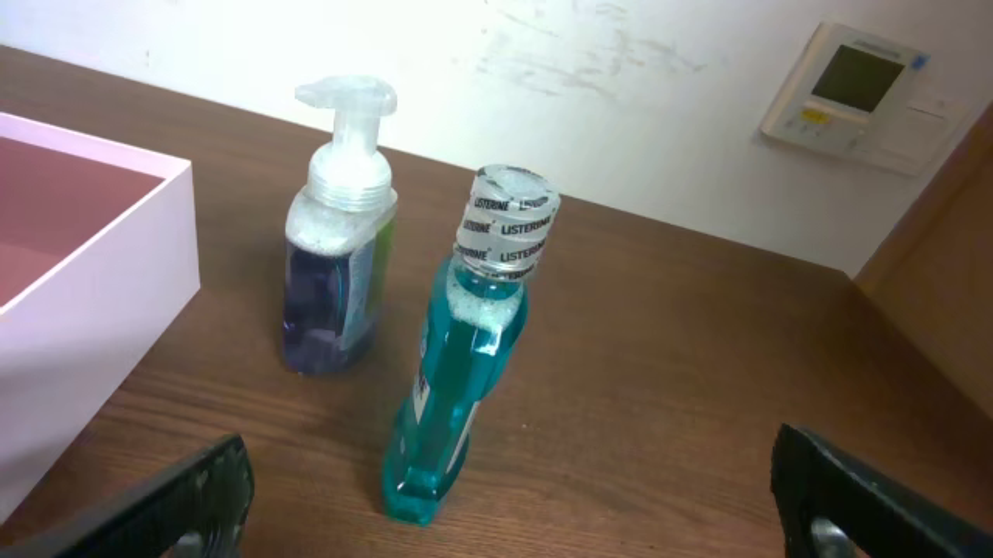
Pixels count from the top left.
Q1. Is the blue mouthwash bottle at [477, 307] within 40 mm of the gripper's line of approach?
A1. yes

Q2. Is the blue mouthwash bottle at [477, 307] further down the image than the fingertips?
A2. no

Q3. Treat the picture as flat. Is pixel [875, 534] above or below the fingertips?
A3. below

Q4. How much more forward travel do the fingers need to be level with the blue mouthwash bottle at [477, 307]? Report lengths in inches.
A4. 3.6

